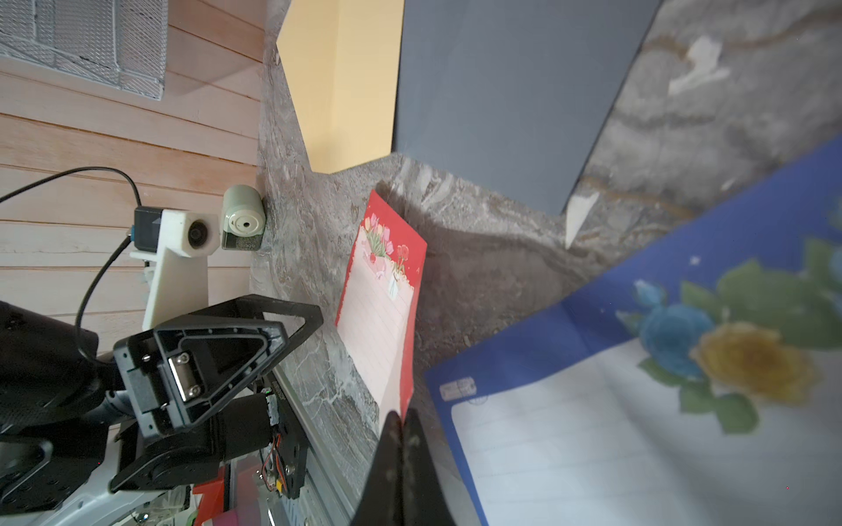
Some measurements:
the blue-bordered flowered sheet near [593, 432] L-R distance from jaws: Right: 0.066 meters.
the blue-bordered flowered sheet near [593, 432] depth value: 0.104 meters.
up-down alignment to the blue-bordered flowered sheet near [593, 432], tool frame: Down: 0.010 meters.
